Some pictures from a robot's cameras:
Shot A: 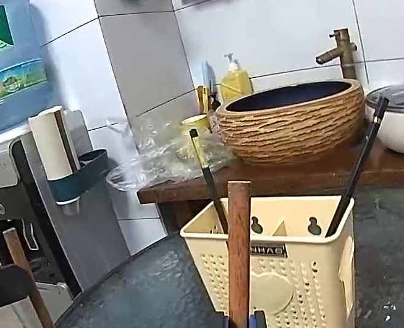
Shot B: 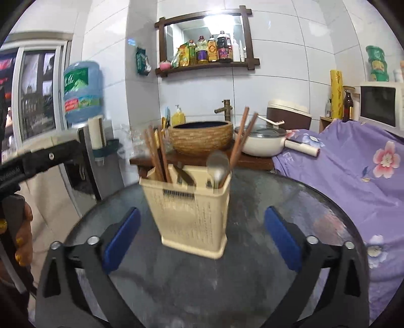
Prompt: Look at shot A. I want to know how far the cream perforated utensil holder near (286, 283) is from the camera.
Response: 29.2 cm

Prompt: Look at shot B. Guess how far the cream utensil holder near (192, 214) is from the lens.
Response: 23.2 cm

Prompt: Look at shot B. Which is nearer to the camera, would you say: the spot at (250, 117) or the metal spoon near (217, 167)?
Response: The metal spoon near (217, 167)

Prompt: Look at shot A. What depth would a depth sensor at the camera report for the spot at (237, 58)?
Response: 125.5 cm

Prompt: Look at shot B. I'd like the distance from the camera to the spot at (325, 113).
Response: 87.1 cm

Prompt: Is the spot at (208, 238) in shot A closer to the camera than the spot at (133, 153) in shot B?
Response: Yes

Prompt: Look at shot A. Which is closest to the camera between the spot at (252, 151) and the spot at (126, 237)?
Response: The spot at (252, 151)

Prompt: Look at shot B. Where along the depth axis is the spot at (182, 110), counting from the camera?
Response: 115.9 cm

